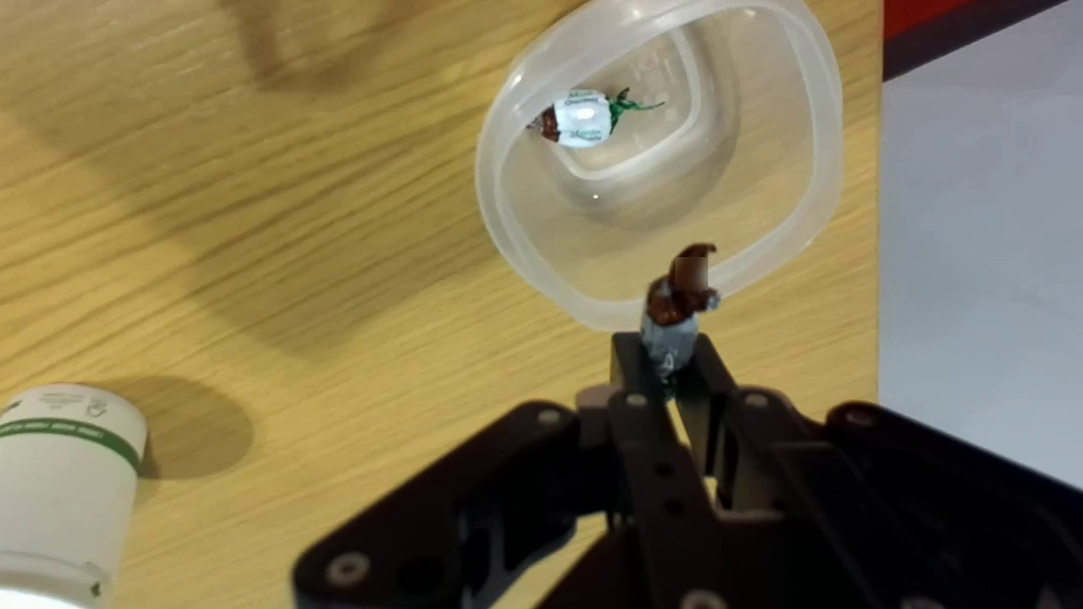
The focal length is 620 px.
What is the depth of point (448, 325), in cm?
32.7
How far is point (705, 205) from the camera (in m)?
0.309
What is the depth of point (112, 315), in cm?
28.4
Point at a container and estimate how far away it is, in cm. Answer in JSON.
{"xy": [712, 170], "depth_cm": 29.5}
